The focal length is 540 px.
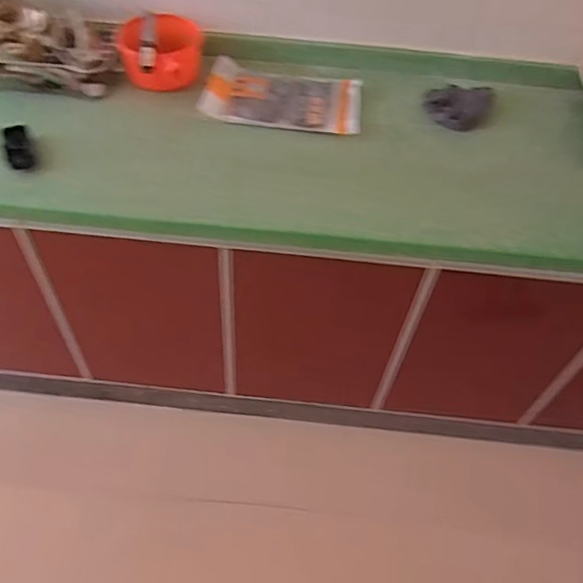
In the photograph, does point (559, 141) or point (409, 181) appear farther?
point (559, 141)

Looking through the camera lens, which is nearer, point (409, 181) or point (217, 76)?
point (409, 181)

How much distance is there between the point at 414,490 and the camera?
1379 mm

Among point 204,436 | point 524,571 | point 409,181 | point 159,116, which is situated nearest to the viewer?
point 409,181

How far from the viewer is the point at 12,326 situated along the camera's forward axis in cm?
138.4

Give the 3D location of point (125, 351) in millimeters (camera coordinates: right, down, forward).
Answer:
(-392, 140, 1270)

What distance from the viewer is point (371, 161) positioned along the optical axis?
3.232ft

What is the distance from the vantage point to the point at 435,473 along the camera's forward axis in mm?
1348

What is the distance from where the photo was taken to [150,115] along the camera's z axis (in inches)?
40.86

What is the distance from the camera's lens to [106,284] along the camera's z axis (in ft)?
3.71

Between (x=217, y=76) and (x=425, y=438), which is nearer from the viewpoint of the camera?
(x=217, y=76)

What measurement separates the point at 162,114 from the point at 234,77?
18.1 centimetres

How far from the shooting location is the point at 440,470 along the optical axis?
52.88 inches

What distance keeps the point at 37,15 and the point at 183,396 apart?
94.8 cm

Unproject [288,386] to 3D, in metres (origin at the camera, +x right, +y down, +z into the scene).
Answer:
(-0.008, 0.260, 1.491)

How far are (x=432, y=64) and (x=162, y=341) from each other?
90.4 centimetres

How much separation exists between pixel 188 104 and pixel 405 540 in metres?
1.16

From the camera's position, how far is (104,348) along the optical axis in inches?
49.91

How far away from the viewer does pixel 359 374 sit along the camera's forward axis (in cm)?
144.0

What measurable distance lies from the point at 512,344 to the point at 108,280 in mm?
996

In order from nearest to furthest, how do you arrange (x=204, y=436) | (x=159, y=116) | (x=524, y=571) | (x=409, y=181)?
(x=409, y=181) → (x=159, y=116) → (x=524, y=571) → (x=204, y=436)

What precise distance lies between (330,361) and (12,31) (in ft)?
3.41

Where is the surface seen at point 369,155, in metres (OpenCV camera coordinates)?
(0.144, -0.251, 0.997)
